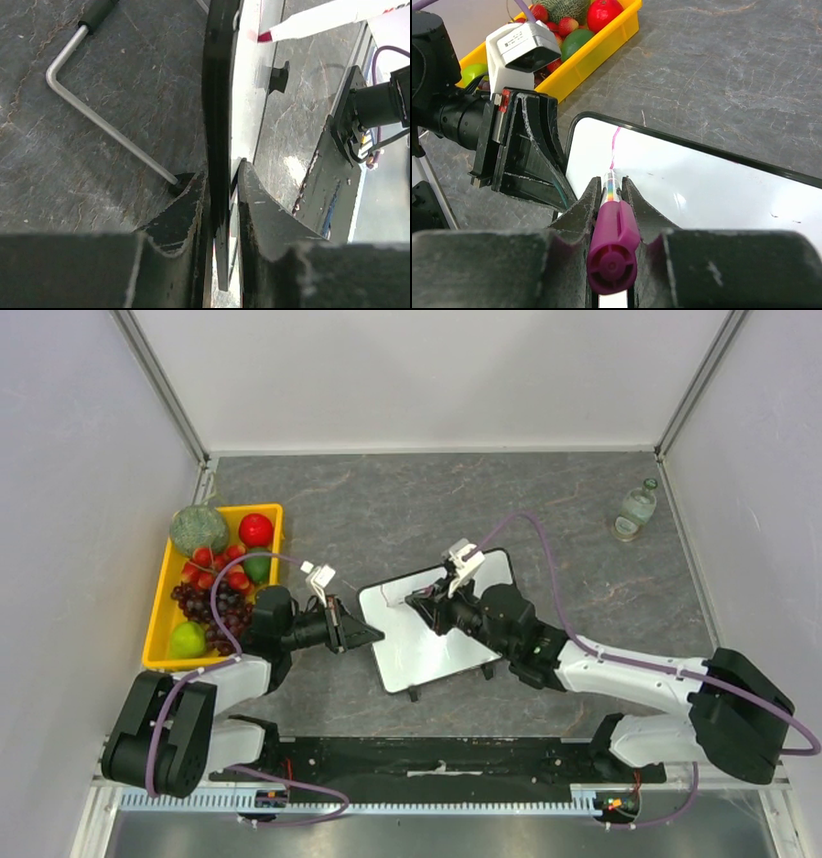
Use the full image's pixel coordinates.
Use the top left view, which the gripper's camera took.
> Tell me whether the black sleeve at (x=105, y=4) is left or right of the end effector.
left
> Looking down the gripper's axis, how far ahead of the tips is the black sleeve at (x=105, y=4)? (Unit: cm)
12.0
